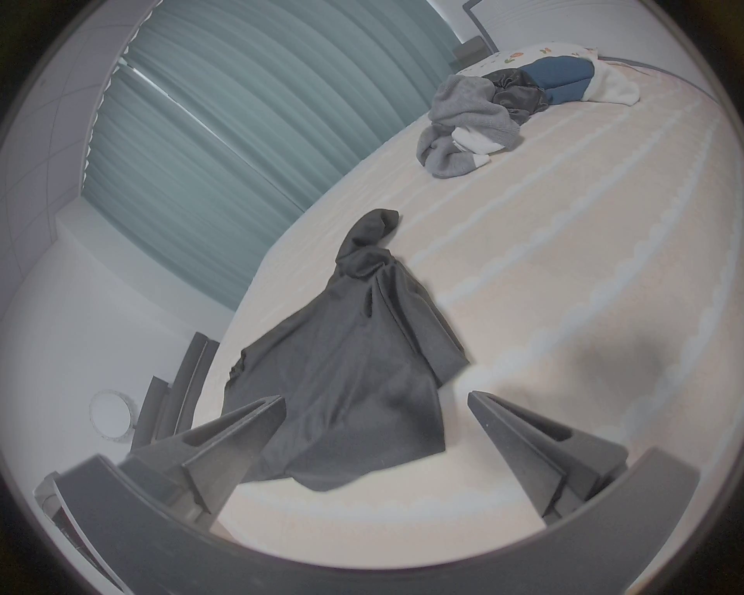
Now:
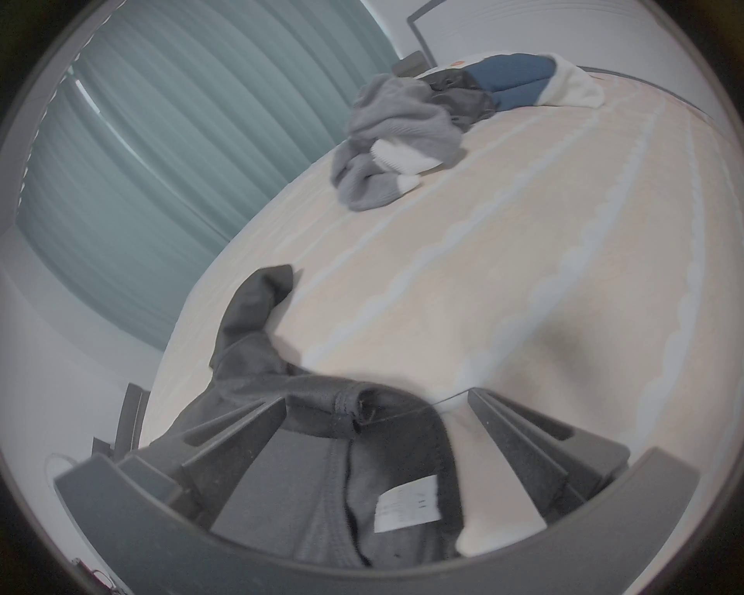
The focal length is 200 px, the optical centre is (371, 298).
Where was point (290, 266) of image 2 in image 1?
[396, 211]
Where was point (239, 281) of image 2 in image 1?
[336, 231]
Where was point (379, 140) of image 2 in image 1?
[457, 127]
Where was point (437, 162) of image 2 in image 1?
[501, 146]
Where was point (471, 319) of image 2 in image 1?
[516, 228]
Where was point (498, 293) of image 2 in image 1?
[532, 217]
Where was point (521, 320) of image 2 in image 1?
[543, 228]
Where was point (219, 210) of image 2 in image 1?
[295, 184]
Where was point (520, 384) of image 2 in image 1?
[541, 253]
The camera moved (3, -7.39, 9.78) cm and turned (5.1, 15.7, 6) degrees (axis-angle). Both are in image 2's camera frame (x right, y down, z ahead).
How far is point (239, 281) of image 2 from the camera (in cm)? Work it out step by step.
Match in image 1: (336, 231)
Lens distortion: too large to triangulate
Estimated depth ≈ 35.3 cm
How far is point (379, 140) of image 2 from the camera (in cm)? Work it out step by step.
Match in image 1: (457, 127)
Lens distortion: too large to triangulate
Estimated depth ≈ 21.7 cm
